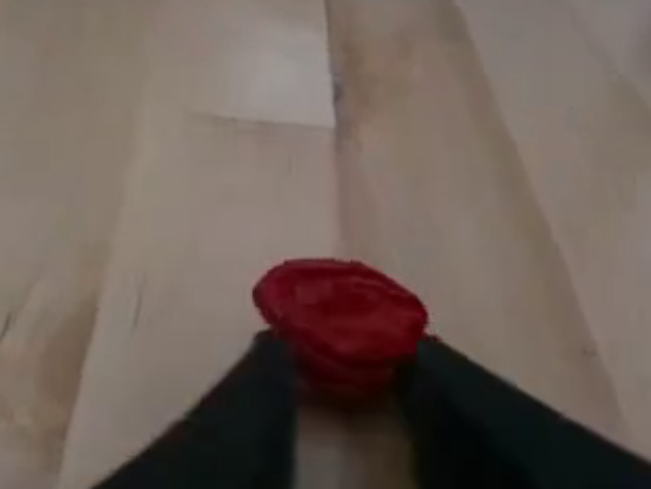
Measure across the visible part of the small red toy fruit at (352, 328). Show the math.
True span ≈ 2.6 cm
Edge pixels: (311, 258), (389, 389)
Span in the image = √((389 - 311)² + (389 - 258)²) = 152 px
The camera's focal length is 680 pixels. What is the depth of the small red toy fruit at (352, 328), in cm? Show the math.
Distance = focal length · true span / span in the image = 680 · 2.6 / 152 = 11.6 cm
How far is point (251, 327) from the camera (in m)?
0.121
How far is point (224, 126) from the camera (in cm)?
16.5
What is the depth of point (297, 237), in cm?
14.1
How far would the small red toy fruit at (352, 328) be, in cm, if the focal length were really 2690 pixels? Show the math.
Distance = focal length · true span / span in the image = 2690 · 2.6 / 152 = 46.0 cm
